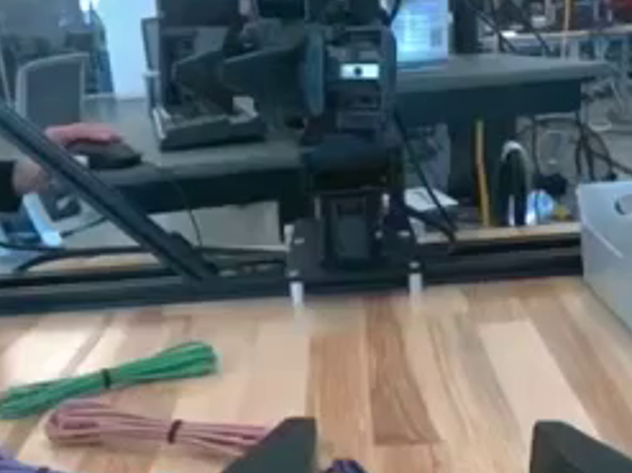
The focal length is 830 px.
Compare the depth of the point at (95, 29) and the point at (111, 287); which is closer to the camera? -> the point at (111, 287)
Measure the straight-line distance from the point at (610, 387) to the point at (42, 374). (Unit: cm) -> 41.1 centimeters
How much distance separates the camera from the point at (42, 374)? (Unit: cm) -> 63.0 centimeters
how far away is the point at (21, 466) from the camera in this shot
(Unit: cm) -> 46.4 centimeters
Give me the depth of the point at (93, 453). (Unit: cm) -> 50.2 centimeters
Does the point at (617, 8) appear deeper in the image than the point at (610, 387)? -> yes
